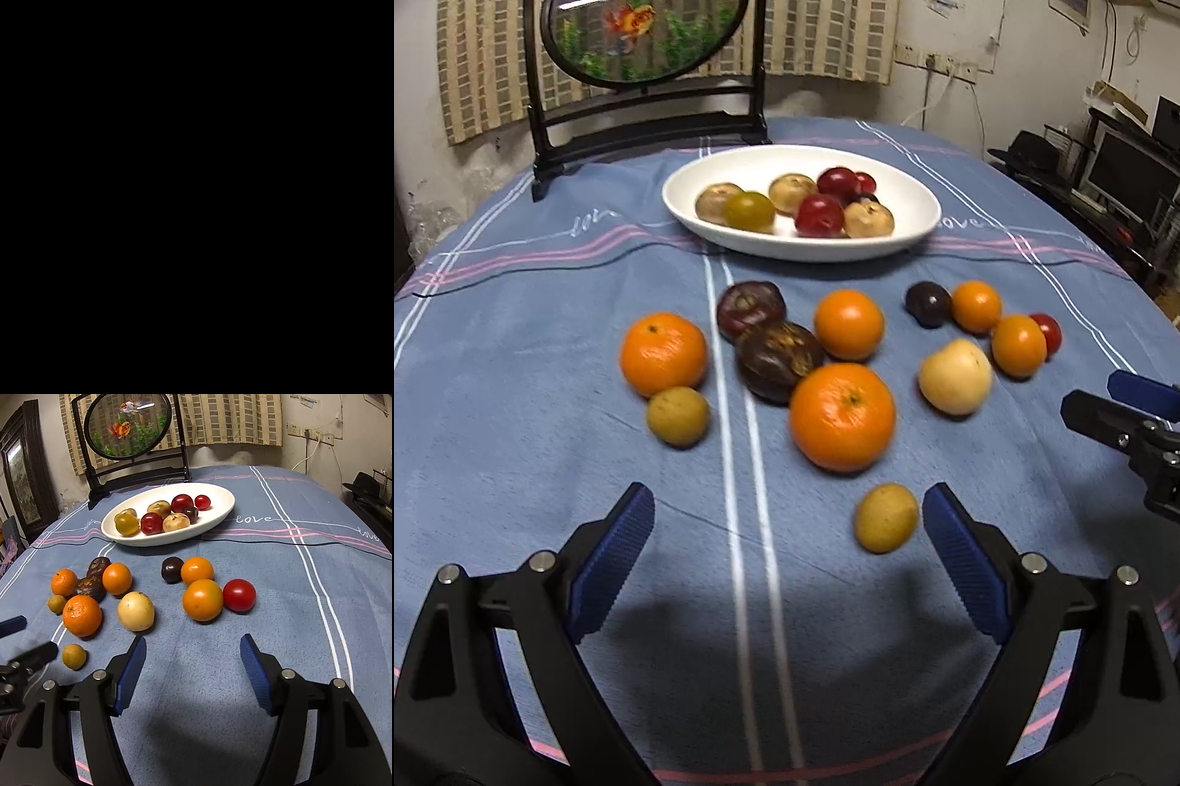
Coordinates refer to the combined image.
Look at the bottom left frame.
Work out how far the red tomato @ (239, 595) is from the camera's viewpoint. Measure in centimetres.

16.7 centimetres

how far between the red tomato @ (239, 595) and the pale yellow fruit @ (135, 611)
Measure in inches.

3.7 inches

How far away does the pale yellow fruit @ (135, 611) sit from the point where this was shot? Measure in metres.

0.158 metres

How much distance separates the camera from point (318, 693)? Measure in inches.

2.4 inches

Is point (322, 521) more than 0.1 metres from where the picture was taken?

yes

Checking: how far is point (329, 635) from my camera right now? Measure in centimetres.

14.2 centimetres

